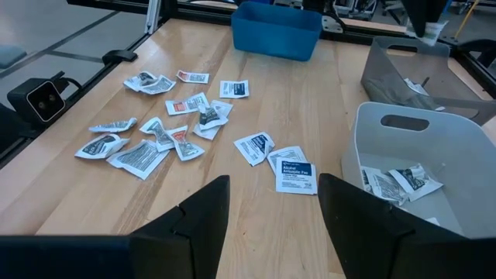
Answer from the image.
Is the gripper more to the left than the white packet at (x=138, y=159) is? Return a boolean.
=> false
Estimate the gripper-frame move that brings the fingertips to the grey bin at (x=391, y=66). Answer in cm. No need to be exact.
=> 20 cm to the right, then 3 cm up, then 29 cm forward
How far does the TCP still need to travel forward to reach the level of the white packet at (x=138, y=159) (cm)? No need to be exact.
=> 18 cm
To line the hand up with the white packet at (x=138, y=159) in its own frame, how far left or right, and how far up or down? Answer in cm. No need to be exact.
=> 15 cm to the left, then 7 cm down
